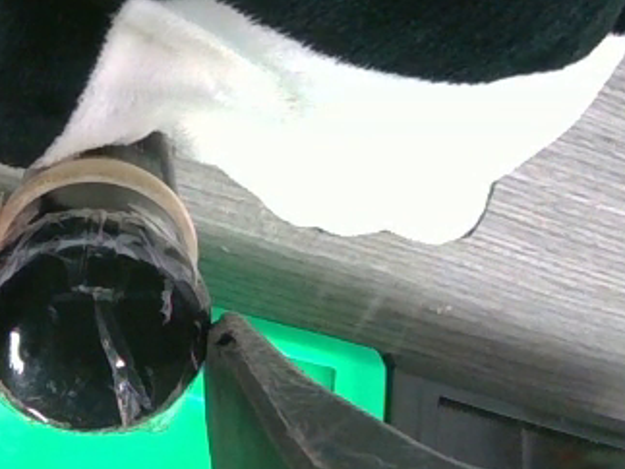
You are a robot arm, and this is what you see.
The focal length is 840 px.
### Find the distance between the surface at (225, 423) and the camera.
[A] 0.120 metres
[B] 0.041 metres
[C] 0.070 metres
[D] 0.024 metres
A

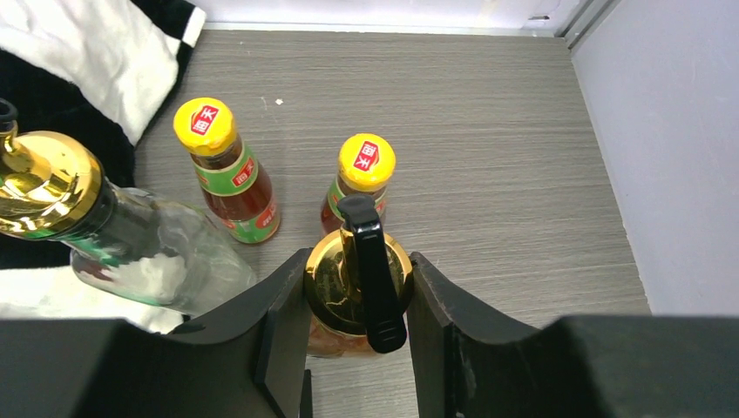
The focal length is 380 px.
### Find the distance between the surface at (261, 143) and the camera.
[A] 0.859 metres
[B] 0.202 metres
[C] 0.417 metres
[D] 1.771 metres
C

